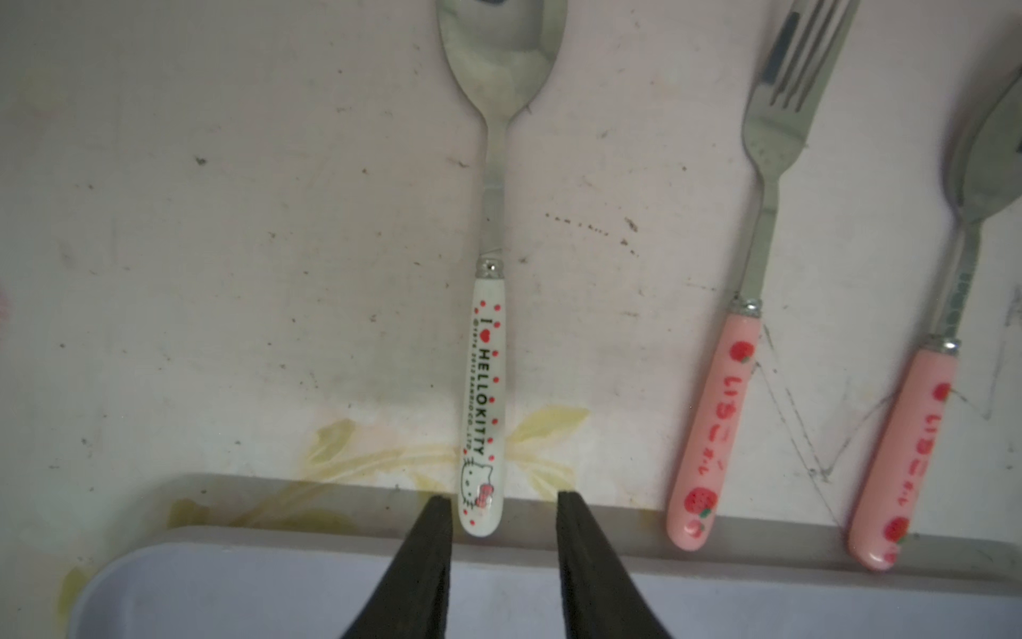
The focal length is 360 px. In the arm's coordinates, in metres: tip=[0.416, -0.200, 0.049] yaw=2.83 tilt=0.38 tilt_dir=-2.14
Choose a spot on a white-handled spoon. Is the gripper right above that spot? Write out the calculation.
White-handled spoon: pixel (484, 398)
Spot straight below the gripper: (498, 469)
Offset right in the picture ≈ -0.004 m
Offset up in the picture ≈ 0.023 m
Picture right, in the arm's axes = (cos(yaw), sin(yaw)) = (cos(2.83), sin(2.83)) = (-0.952, 0.307)
Picture up, in the arm's axes = (-sin(yaw), cos(yaw)) = (-0.307, -0.952)
Move = offset right × picture right + offset up × picture up = -0.004 × (-0.952, 0.307) + 0.023 × (-0.307, -0.952) = (-0.003, -0.023) m
Target = tip + move = (0.416, -0.200) + (-0.003, -0.023) = (0.413, -0.223) m
Distance to move = √((-0.003)² + (-0.023)²) = 0.023 m
Lined up (within 0.02 m)? 0.023 ≥ 0.02, so no
